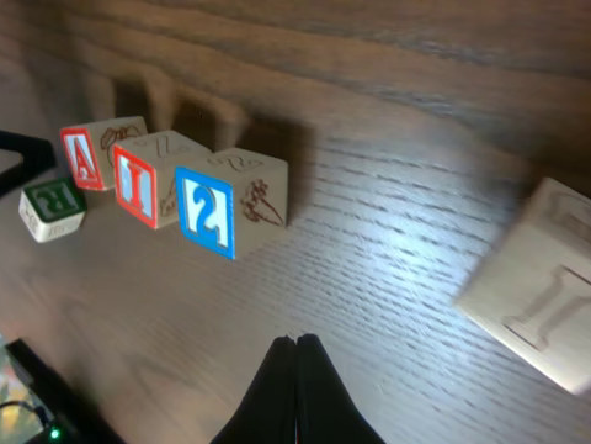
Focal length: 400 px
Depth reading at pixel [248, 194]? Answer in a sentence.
In this image, the depth of pixel [248, 194] is roughly 13.6 centimetres.

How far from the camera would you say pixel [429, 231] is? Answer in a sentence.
From the lens, pixel [429, 231] is about 12.5 centimetres away.

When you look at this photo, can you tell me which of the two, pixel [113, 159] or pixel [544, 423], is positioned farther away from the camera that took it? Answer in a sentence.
Depth comparison of pixel [113, 159] and pixel [544, 423]: the farther is pixel [113, 159].

